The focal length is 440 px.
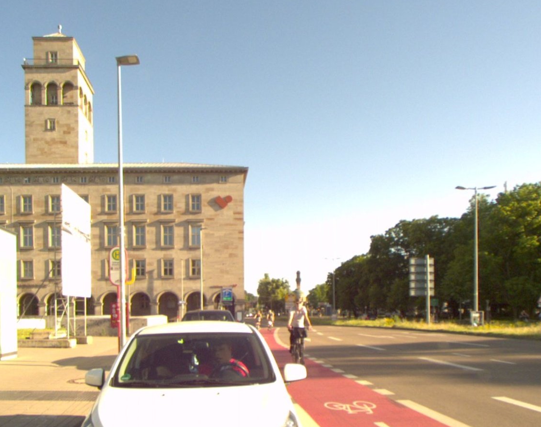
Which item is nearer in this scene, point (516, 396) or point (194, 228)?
point (516, 396)

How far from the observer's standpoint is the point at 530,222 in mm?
57673

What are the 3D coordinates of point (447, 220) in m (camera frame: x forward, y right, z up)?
(78.79, 29.09, -1.84)

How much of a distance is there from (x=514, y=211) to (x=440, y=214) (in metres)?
19.7

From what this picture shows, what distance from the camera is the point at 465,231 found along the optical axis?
75.5m

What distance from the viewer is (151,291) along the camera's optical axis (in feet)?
177

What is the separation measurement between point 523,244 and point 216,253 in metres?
35.6

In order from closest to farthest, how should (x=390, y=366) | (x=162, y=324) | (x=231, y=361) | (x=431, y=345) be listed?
(x=231, y=361)
(x=390, y=366)
(x=431, y=345)
(x=162, y=324)

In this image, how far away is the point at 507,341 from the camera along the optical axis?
1939cm

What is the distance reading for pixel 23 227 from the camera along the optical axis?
53.6 m

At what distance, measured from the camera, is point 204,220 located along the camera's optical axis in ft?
186

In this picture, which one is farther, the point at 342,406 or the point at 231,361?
the point at 342,406

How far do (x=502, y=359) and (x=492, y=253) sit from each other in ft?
182

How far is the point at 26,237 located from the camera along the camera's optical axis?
53.7 metres

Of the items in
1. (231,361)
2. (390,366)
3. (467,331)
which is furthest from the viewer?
(467,331)

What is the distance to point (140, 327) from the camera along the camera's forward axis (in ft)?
86.6

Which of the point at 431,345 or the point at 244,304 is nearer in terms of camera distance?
the point at 431,345

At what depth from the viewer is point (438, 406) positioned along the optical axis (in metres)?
7.17

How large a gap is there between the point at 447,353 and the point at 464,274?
45.6 m

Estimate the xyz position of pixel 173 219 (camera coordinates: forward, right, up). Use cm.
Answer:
(5594, -1255, -80)

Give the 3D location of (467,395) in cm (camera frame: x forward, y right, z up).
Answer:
(800, 363, -337)

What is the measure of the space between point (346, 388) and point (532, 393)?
10.9ft

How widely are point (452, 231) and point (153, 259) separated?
49546mm
